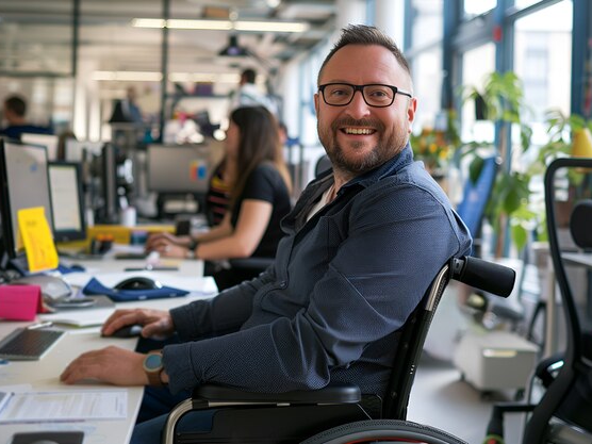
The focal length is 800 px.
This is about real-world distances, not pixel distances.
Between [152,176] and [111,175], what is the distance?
1.42 m

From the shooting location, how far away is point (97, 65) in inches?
513

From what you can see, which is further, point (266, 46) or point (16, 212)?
point (266, 46)

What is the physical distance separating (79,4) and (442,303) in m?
8.41

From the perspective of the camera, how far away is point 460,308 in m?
4.54

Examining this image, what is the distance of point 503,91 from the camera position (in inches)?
181

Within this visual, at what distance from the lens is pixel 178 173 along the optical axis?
5844 millimetres

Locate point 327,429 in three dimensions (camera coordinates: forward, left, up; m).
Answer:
(1.34, -0.05, -0.35)

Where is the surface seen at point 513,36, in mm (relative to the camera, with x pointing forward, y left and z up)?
(5546, -1505, 1280)

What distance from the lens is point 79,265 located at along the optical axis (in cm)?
301

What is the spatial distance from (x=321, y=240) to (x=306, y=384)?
29cm

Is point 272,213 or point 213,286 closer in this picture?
point 213,286

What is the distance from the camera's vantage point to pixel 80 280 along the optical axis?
261 cm

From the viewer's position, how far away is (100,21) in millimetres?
10936

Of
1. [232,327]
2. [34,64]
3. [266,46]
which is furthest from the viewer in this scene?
[266,46]

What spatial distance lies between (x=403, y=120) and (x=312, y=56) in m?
11.8

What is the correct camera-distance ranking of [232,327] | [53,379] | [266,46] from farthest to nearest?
[266,46] → [232,327] → [53,379]

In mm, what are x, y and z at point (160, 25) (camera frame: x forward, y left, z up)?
(10975, 1865, 2705)

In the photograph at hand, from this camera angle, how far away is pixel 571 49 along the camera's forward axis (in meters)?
4.53

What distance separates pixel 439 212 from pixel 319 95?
42cm

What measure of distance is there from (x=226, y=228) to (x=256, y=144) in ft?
1.53

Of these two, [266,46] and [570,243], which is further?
[266,46]

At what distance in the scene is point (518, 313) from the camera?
4.43m
